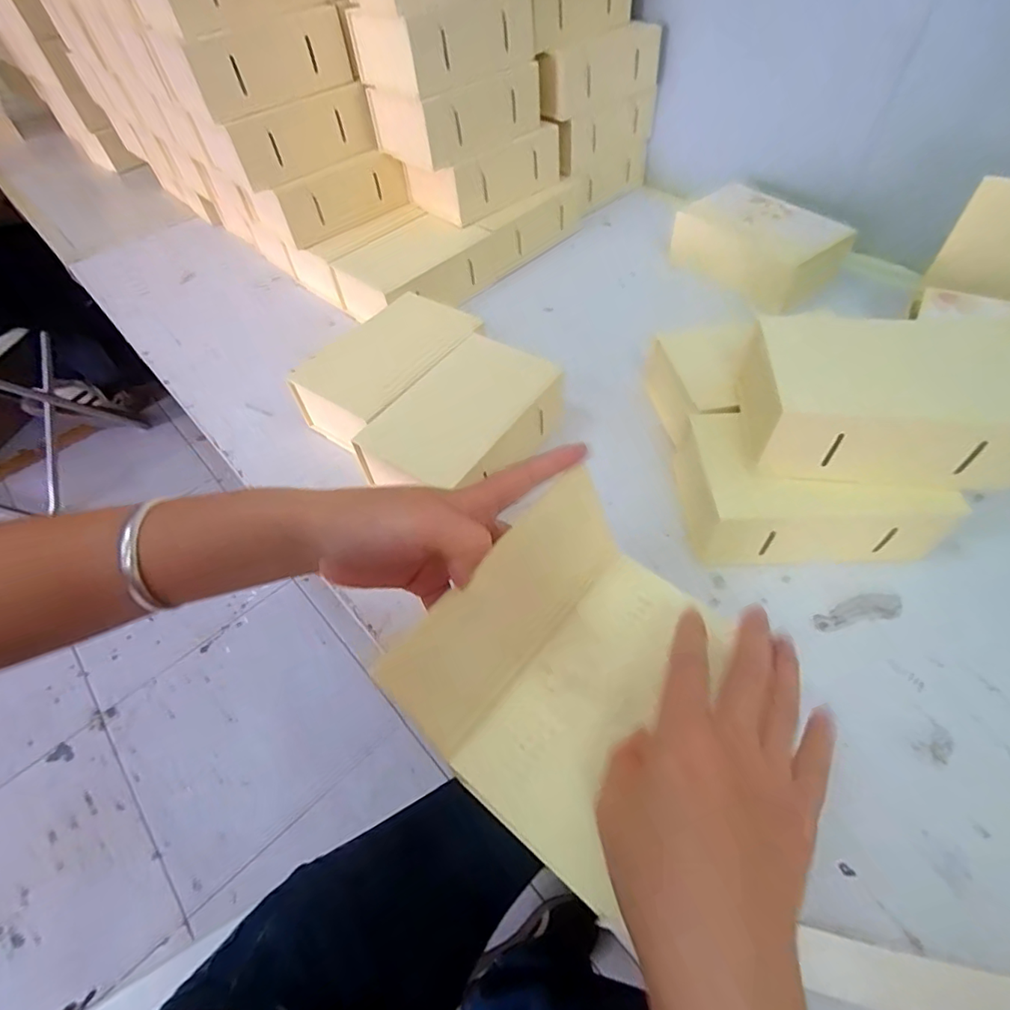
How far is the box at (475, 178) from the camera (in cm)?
63.2
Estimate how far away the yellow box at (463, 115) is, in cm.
58.5
